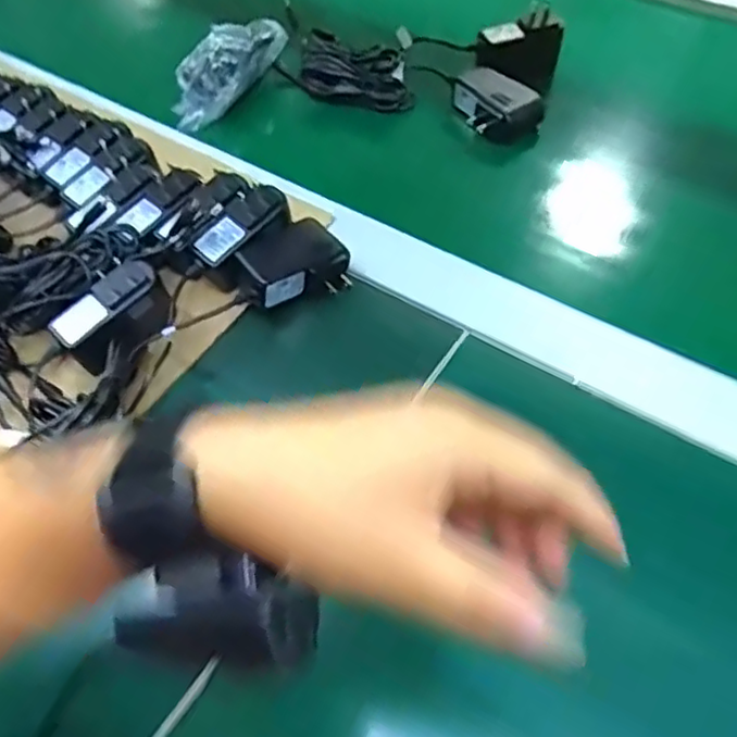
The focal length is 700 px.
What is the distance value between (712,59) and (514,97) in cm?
92.1

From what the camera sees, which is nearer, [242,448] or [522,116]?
[242,448]

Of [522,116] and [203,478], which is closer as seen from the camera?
[203,478]

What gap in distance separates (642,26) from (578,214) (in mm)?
363

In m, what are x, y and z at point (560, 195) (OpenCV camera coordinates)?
(0.398, -0.359, 1.461)

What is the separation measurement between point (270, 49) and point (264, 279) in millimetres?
305

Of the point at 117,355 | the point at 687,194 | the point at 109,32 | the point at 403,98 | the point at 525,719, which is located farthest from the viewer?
the point at 109,32

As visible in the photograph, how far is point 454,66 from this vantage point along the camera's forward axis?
0.628 m

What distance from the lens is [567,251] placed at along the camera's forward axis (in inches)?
52.95

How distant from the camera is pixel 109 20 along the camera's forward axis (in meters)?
1.870

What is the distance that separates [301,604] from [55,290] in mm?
306

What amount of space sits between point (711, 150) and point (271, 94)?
97.0 centimetres

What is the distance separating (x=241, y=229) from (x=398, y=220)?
78.0cm

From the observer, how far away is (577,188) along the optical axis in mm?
1459

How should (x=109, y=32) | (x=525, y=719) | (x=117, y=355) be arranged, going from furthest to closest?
(x=109, y=32) > (x=525, y=719) > (x=117, y=355)

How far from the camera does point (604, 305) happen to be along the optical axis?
1.345m

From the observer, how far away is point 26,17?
5.734 feet

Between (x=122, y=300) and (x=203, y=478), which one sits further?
(x=122, y=300)

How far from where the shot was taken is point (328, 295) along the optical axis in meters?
0.470

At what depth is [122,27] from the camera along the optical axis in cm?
190.8

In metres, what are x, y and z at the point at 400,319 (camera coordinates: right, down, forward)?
(0.021, -0.033, 0.468)

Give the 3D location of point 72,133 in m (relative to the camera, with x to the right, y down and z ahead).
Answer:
(-0.221, -0.176, 0.527)

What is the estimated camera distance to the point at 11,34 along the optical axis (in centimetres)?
175.0
